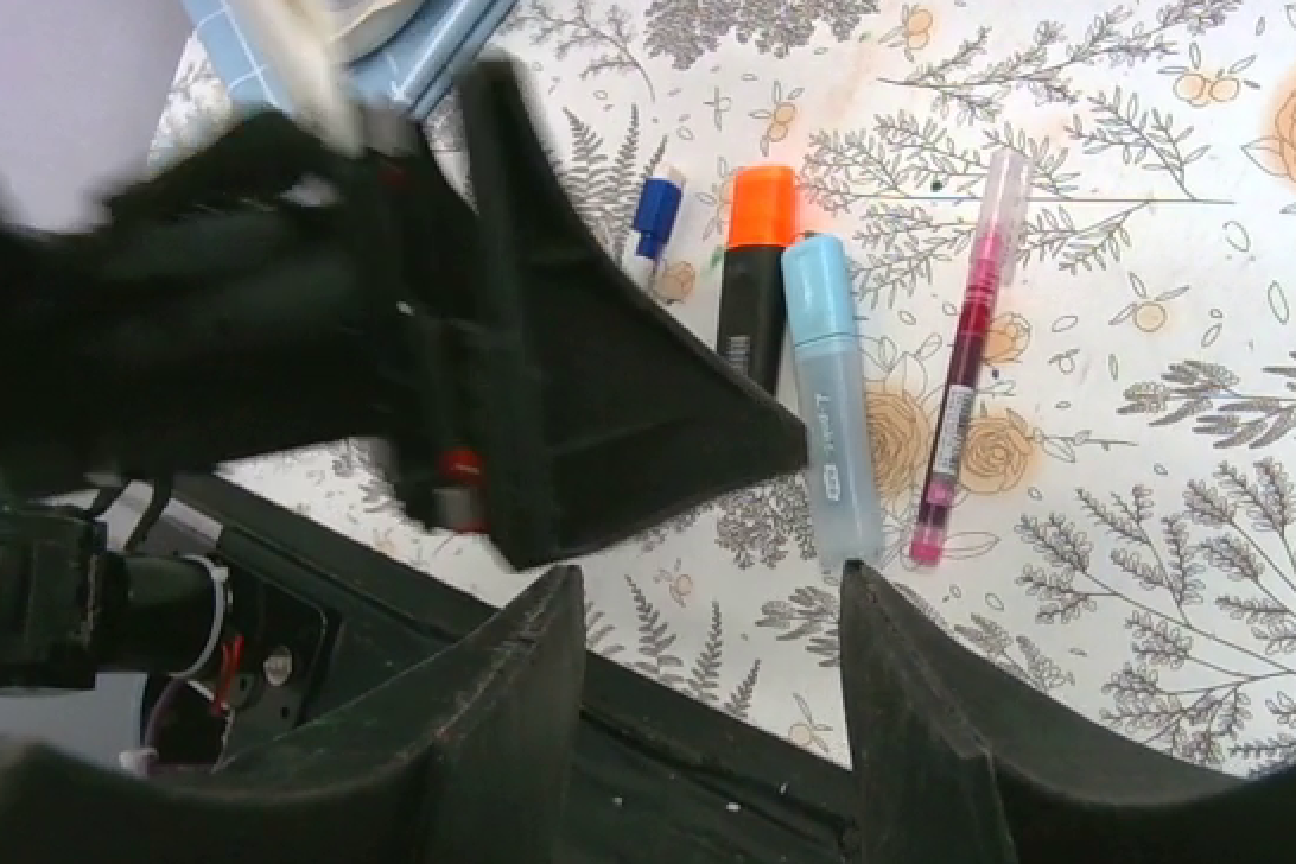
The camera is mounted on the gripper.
(1) Measure the orange cap at <763, 200> to the light blue cap at <817, 276>, straight line. Measure in inches. No need to be exact. Return JSON.
Solution: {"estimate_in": 2}
(2) What's the actual width across the orange cap at <763, 200>, in inches? No need to be exact. Return JSON.
Solution: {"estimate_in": 1}
(3) please estimate depth for the orange cap at <763, 200>
Measure in inches. No need to be exact. Return JSON.
Solution: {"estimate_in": 14}
